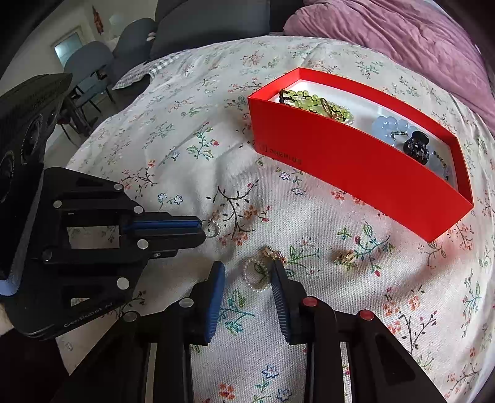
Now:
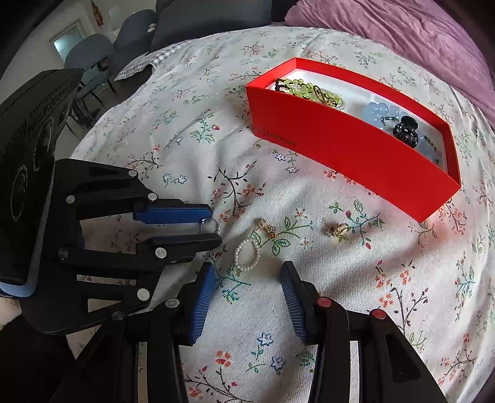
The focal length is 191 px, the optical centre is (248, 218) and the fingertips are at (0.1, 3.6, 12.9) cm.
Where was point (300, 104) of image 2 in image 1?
[306, 118]
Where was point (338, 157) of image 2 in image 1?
[347, 176]
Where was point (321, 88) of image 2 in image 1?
[327, 100]
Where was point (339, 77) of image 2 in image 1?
[344, 89]
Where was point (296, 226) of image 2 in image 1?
[302, 256]
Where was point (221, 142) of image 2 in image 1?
[220, 158]
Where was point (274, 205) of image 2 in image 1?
[279, 232]
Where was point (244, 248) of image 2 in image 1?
[246, 278]
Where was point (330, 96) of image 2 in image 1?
[337, 109]
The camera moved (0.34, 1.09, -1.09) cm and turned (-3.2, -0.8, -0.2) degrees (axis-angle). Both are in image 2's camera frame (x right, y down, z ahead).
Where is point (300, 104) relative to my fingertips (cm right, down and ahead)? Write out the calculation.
Match in image 1: (306, 118)
Lens distortion: noticeable, but triangulation still works here
Without the rotation = (306, 118) rotated by (3.2, 0.8, 0.2) degrees = (311, 104)
Shift in x = 311 - 300 = 11 px
Pixels from centre = 311 - 248 = 63 px
Depth = (focal length * move right - pixels from centre * move ahead) / shift = (191 * 0.34 - 63 * (-1.09)) / 11 = (64.94 - (-68.67)) / 11 = 133.61 / 11 = 12.1 cm
Right of the camera ≈ 4.0 cm
Down from the camera ≈ -8.5 cm
Offset = (right, down, depth) - fingertips = (4.0, -8.5, 12.1) - (0.1, 3.6, 12.9) = (3.9, -12.1, -0.8) cm
Between the fingers? no
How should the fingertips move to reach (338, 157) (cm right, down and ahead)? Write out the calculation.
Match in image 1: (347, 176)
Lens distortion: noticeable, but triangulation still works here
Without the rotation = (347, 176) rotated by (3.2, 0.8, 0.2) degrees = (352, 165)
Shift in x = 352 - 338 = 14 px
Pixels from centre = 352 - 248 = 104 px
Depth = (focal length * move right - pixels from centre * move ahead) / shift = (191 * 0.34 - 104 * (-1.09)) / 14 = (64.94 - (-113.36)) / 14 = 178.3 / 14 = 12.7 cm
Right of the camera ≈ 6.8 cm
Down from the camera ≈ -4.6 cm
Offset = (right, down, depth) - fingertips = (6.8, -4.6, 12.7) - (0.1, 3.6, 12.9) = (6.7, -8.2, -0.2) cm
Between the fingers? no
